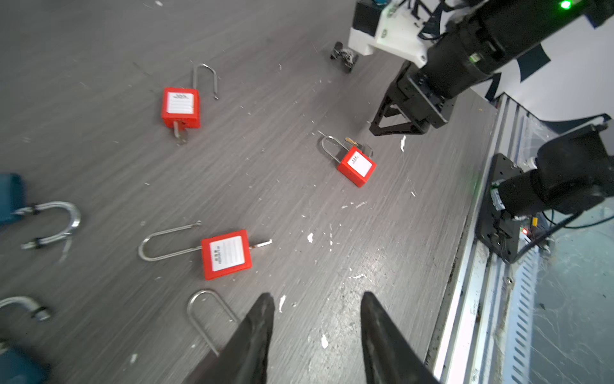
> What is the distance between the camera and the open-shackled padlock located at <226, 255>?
It's about 22.1 cm away.
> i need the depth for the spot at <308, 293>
About 24.8 cm.
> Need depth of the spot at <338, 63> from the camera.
41.4 cm from the camera.
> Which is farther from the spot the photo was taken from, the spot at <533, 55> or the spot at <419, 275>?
The spot at <533, 55> is further away.
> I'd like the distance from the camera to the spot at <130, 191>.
Estimated at 23.7 cm.
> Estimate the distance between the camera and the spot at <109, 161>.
I'd say 24.2 cm.
